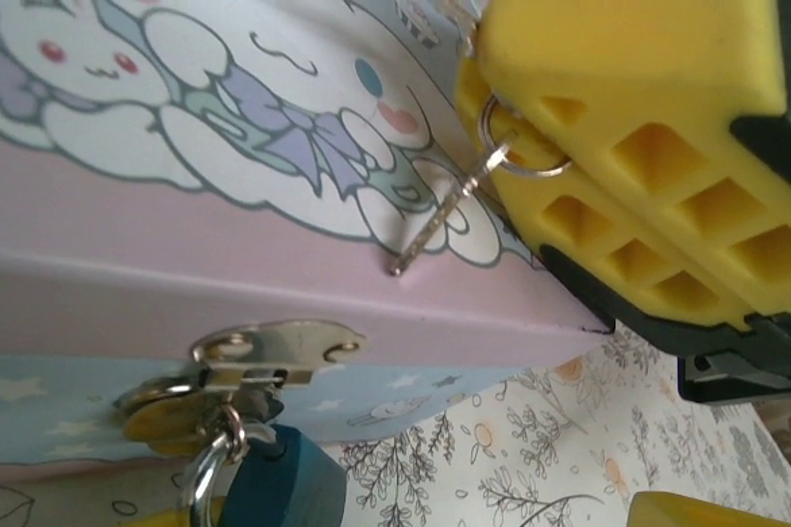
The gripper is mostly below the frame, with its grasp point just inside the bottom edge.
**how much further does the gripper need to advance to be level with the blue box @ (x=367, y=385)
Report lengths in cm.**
1.4 centimeters

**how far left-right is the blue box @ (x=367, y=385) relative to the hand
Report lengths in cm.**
1.3 centimeters left

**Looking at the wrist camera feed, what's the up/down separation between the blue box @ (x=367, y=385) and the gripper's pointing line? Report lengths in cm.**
1.9 centimeters up

